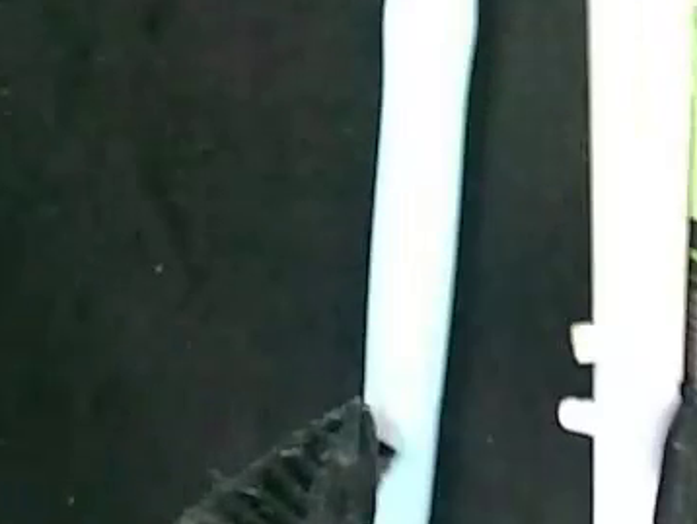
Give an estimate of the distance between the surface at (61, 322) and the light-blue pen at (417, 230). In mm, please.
60
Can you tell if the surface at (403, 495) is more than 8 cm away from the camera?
Yes.
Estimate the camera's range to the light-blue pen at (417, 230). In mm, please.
131
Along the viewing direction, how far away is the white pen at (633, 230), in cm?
12.2
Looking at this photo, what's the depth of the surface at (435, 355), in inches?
5.4
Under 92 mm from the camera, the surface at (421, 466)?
No.
